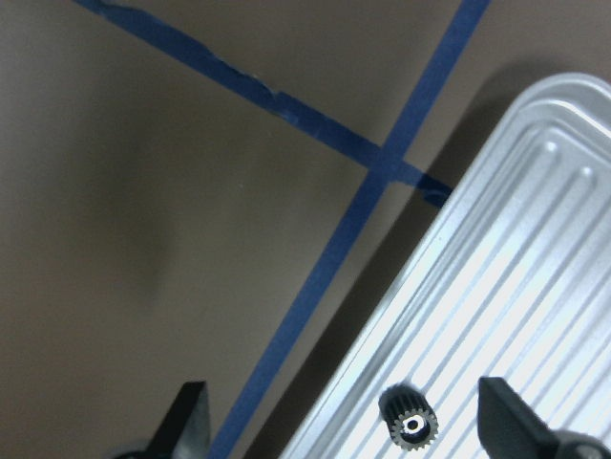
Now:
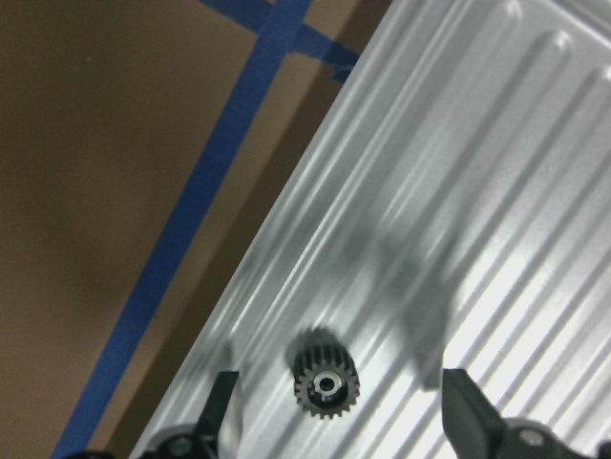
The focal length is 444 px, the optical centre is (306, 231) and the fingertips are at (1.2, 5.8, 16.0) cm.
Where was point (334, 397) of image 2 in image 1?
[418, 434]
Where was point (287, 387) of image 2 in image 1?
[379, 426]
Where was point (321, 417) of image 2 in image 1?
[408, 449]
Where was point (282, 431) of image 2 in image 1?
[372, 458]
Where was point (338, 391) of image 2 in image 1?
[421, 430]
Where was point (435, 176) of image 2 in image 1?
[495, 272]
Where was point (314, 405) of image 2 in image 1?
[405, 441]
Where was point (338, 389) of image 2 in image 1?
[421, 428]
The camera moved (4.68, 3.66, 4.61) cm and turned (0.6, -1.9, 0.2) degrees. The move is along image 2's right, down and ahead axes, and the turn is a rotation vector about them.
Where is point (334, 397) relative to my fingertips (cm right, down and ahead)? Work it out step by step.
Match in image 1: (418, 434)
Lens distortion: small
Without the rotation = (418, 434) rotated by (-0.6, 1.9, -0.2) degrees = (435, 441)
Shift in x = 435 - 334 = 101 px
Pixels from centre = 435 - 306 = 129 px
Depth = (focal length * move right - pixels from centre * move ahead) / shift = (444 * 4.68 - 129 * 4.61) / 101 = (2077.92 - 594.69) / 101 = 1483.23 / 101 = 14.7 cm
Right of the camera = (x - centre x) * depth / focal length = (334 - 306) * 14.7 / 444 = 0.9 cm
Down from the camera = (y - centre y) * depth / focal length = (397 - 231) * 14.7 / 444 = 5.5 cm
From the fingertips = (right, down, depth) - fingertips = (0.9, 5.5, 14.7) - (1.2, 5.8, 16.0) = (-0.3, -0.3, -1.3) cm
Between the fingers? yes
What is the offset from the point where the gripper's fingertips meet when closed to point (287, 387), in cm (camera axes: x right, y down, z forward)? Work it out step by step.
Match in image 1: (379, 426)
Lens distortion: small
Without the rotation = (379, 426) rotated by (-0.6, 1.9, -0.2) degrees = (395, 432)
Shift in x = 395 - 287 = 108 px
Pixels from centre = 395 - 306 = 89 px
Depth = (focal length * move right - pixels from centre * move ahead) / shift = (444 * 4.68 - 89 * 4.61) / 108 = (2077.92 - 410.29) / 108 = 1667.63 / 108 = 15.4 cm
Right of the camera = (x - centre x) * depth / focal length = (287 - 306) * 15.4 / 444 = -0.7 cm
Down from the camera = (y - centre y) * depth / focal length = (387 - 231) * 15.4 / 444 = 5.4 cm
From the fingertips = (right, down, depth) - fingertips = (-0.7, 5.4, 15.4) - (1.2, 5.8, 16.0) = (-1.9, -0.4, -0.6) cm
Between the fingers? yes
